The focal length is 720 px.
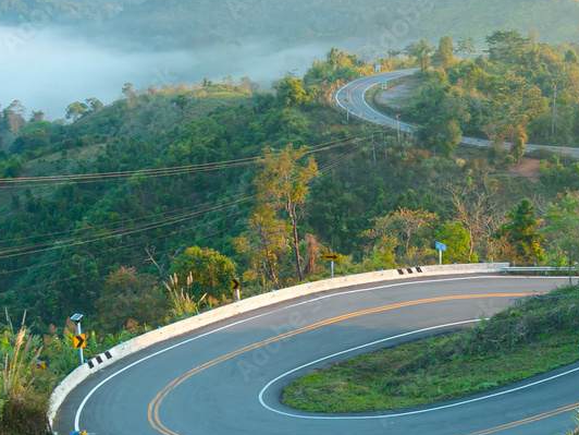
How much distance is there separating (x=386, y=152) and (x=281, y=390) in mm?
30647

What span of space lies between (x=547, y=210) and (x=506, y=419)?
867 inches

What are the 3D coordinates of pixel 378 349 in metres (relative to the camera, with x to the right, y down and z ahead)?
(2.63, 3.87, 21.42)

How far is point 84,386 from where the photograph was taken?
1949 centimetres

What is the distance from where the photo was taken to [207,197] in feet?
161

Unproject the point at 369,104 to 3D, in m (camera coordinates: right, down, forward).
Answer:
(6.39, -9.03, 56.91)

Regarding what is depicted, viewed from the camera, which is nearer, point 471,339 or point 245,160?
point 471,339

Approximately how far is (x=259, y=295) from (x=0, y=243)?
33.1 metres

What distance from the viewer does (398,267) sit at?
29.3 metres

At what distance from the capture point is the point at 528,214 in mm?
30739

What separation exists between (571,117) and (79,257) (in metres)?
35.8

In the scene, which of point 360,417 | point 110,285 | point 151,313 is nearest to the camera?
point 360,417

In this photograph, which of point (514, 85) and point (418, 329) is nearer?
point (418, 329)

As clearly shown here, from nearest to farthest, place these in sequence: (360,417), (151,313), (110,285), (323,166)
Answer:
1. (360,417)
2. (151,313)
3. (110,285)
4. (323,166)

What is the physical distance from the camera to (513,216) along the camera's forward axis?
33020mm

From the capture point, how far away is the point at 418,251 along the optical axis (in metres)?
34.9

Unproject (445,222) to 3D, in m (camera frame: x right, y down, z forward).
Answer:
(8.16, 0.29, 37.23)

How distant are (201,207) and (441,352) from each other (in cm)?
3115

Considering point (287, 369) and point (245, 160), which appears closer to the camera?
point (287, 369)

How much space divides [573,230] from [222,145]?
29134mm

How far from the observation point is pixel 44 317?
143 ft

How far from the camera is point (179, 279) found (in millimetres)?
27990

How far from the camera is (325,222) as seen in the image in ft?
140
